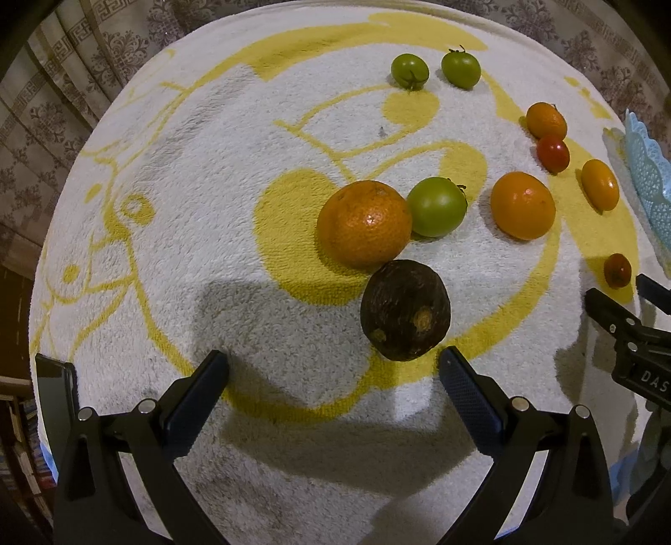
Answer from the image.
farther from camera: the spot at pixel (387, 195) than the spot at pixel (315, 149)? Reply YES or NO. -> NO
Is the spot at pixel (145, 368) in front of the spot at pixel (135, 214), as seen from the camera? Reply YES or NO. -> YES
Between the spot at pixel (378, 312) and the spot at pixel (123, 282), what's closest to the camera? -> the spot at pixel (378, 312)
